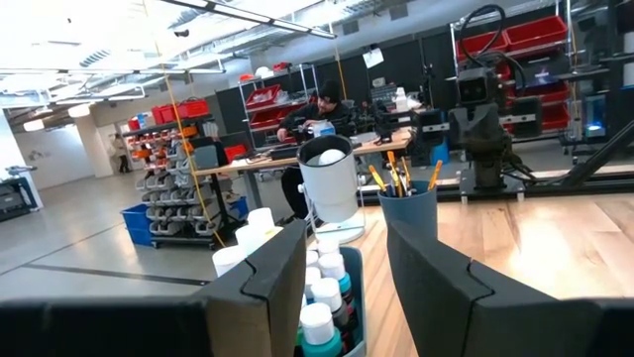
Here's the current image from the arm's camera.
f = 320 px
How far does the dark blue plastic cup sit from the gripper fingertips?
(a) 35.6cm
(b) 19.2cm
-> a
